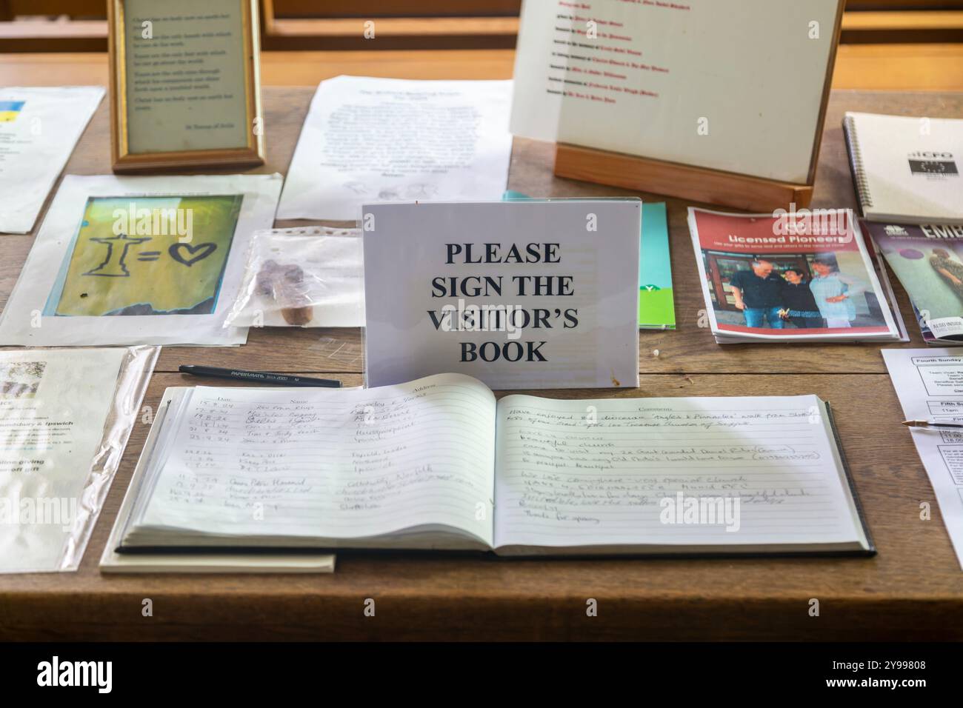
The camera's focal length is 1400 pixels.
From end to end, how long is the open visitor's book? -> 19.5 in
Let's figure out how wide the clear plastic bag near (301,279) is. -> 4.3 in
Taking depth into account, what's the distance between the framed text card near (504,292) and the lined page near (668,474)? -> 7.3 in
